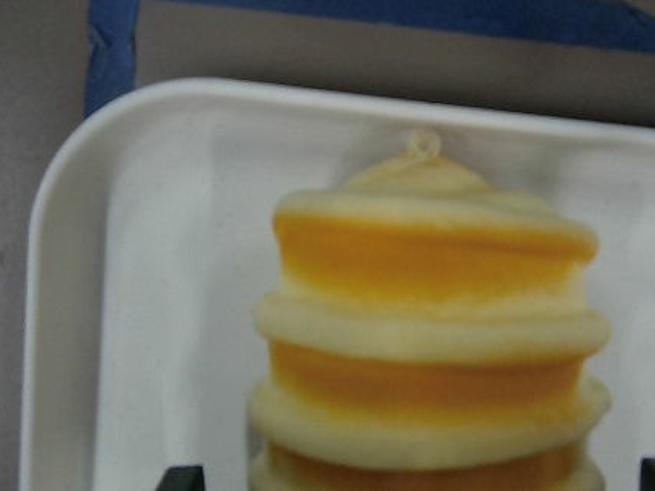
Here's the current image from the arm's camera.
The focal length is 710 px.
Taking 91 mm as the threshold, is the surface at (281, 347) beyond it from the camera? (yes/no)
yes

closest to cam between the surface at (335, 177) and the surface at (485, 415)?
the surface at (485, 415)

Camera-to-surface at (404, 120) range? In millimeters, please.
approx. 136 mm

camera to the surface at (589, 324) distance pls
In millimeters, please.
approx. 119 mm

